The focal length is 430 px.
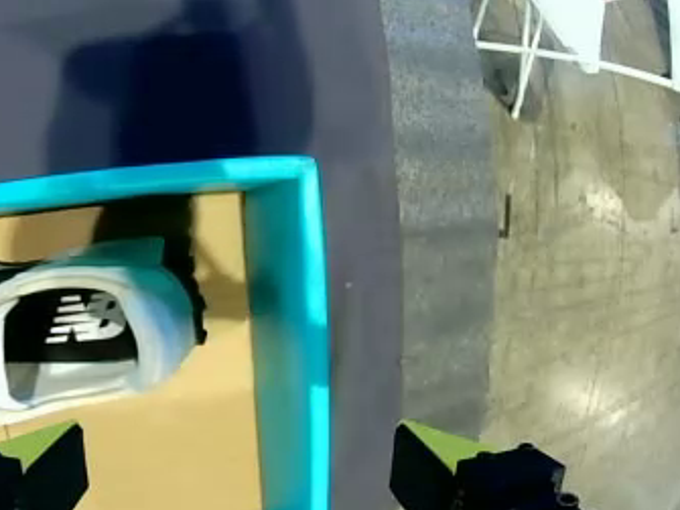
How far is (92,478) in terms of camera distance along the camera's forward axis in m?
0.27

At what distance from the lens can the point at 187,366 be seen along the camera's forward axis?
0.29 meters

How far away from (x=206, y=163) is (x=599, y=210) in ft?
6.24

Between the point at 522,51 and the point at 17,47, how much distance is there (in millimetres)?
1148

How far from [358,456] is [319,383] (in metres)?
0.22

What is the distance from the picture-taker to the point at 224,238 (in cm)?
29.3

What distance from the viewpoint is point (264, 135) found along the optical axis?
0.30 m

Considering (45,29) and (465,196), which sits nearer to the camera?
(45,29)

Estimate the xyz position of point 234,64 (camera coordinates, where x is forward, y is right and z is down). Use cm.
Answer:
(28.9, -7.2, -14.2)

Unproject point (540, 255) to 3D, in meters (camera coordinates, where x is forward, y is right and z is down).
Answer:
(1.482, 0.757, -0.004)

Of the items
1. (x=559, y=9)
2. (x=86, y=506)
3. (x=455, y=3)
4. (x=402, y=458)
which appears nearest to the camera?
(x=402, y=458)

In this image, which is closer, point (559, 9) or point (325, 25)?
point (325, 25)

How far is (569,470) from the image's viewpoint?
1831 mm

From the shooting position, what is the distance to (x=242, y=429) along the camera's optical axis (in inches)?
12.35

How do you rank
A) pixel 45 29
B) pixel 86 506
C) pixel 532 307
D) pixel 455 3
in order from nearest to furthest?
pixel 45 29, pixel 86 506, pixel 455 3, pixel 532 307

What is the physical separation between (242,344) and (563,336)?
1.67 meters

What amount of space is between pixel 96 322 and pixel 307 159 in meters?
0.16

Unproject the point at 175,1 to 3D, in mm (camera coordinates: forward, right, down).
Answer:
(266, -113, -194)

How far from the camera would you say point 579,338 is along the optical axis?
165.7cm

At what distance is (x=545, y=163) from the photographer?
145.0 cm

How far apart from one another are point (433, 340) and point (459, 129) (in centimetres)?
19.1

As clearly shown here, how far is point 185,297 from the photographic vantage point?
21.5 cm

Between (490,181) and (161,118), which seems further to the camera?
(490,181)
